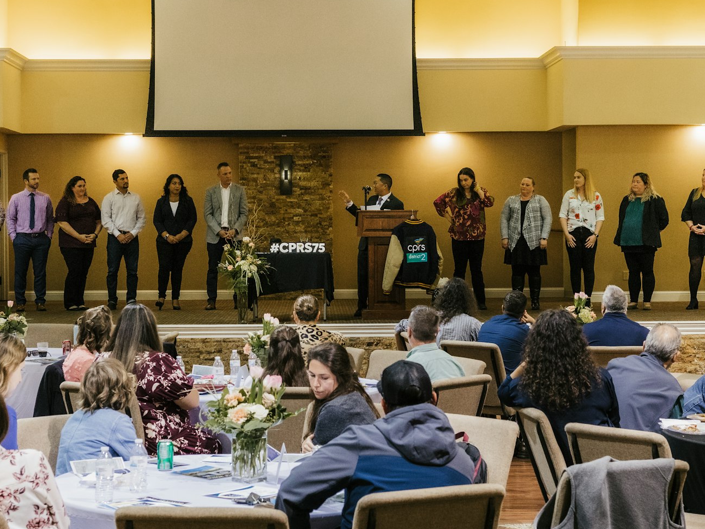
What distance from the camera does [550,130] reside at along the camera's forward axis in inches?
523

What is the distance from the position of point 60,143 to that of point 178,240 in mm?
3250

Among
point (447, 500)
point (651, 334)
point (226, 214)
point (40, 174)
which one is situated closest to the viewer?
point (447, 500)

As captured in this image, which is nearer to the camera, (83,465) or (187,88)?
(83,465)

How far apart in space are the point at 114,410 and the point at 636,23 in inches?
413

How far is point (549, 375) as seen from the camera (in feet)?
15.0

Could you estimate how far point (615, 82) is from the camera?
12314mm

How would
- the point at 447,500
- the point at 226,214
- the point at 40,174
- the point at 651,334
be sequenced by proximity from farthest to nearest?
the point at 40,174 → the point at 226,214 → the point at 651,334 → the point at 447,500

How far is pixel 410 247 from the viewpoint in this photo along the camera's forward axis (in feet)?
33.6

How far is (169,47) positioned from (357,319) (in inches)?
191

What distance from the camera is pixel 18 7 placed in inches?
518

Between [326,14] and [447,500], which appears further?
[326,14]

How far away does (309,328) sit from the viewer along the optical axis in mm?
5672

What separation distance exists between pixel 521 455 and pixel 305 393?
297 cm

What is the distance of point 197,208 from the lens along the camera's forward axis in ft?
44.3

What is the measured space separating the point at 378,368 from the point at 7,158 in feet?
28.8

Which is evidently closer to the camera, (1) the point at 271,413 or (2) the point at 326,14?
(1) the point at 271,413

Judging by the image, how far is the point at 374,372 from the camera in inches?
252

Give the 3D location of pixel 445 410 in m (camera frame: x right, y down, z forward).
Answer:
(0.52, 0.82, 5.48)

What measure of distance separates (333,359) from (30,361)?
3701mm

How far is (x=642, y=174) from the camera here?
11.3 metres

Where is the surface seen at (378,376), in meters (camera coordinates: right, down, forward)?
(0.17, 0.73, 6.34)

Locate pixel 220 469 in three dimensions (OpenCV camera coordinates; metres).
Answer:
(-0.52, 0.81, 3.86)
